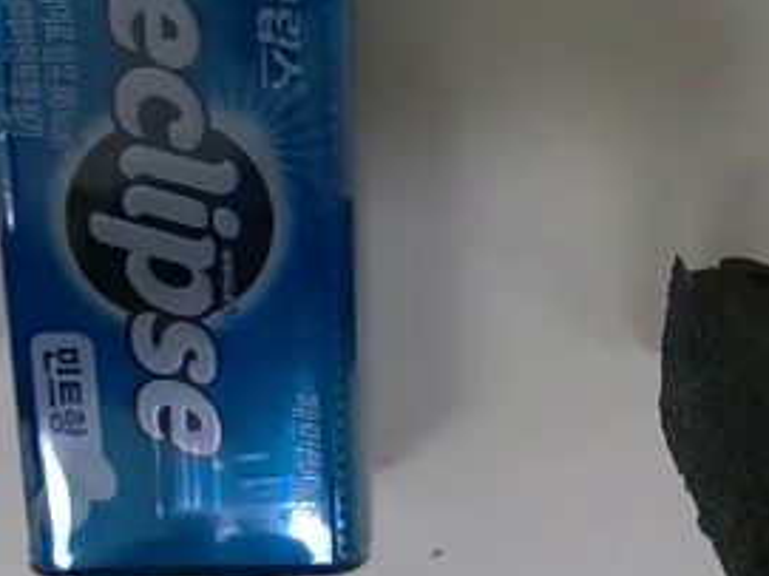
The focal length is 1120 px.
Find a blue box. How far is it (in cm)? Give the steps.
Position in the image: (163, 4)
Edges: (0, 228), (349, 217)
Size in the image = sqrt((349 - 0)**2 + (228 - 217)**2) = 349 px
Actual size ~ 3.6 cm
Distance = focal length * actual size / size in the image = 1120 * 3.6 / 349 = 11.6 cm
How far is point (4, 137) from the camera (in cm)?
11.1
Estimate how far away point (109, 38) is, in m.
0.109
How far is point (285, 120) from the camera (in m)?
0.111
